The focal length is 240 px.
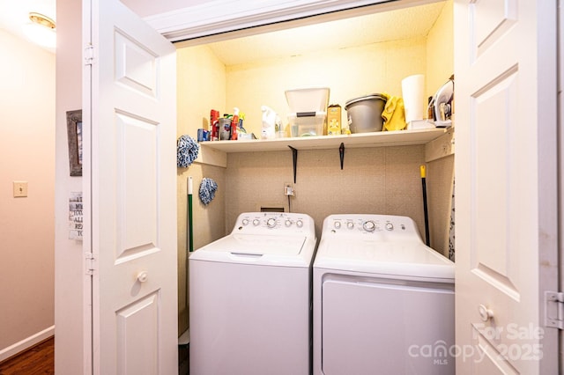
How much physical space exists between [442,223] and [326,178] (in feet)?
2.96

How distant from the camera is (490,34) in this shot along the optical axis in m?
0.76

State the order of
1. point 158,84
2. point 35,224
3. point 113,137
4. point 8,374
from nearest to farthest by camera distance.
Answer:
point 113,137
point 158,84
point 8,374
point 35,224

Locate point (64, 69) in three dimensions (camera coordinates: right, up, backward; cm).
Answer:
(-114, 62, -128)

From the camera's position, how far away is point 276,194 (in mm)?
2217

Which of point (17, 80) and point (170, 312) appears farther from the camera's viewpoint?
point (17, 80)

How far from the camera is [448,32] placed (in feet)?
4.89

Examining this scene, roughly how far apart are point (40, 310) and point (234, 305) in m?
2.13

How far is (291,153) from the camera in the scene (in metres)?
2.18

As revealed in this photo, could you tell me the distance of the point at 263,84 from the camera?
2.26 m

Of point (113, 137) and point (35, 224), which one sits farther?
point (35, 224)

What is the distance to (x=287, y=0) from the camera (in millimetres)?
1039

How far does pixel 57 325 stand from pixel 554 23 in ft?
7.32

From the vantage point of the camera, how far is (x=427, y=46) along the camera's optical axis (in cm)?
188

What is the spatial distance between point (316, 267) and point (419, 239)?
0.83m

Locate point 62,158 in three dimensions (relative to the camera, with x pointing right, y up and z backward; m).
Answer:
(-1.16, 0.15, -1.28)

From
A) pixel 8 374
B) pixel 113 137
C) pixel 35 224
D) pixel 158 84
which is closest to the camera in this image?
pixel 113 137

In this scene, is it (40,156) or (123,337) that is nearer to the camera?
(123,337)

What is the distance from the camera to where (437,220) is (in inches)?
67.2

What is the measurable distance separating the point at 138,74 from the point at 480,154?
4.52ft

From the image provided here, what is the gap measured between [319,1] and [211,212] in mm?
1631

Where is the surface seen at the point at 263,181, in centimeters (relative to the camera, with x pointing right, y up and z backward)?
(-18, 5, -225)

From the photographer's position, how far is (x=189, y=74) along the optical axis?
1765 millimetres
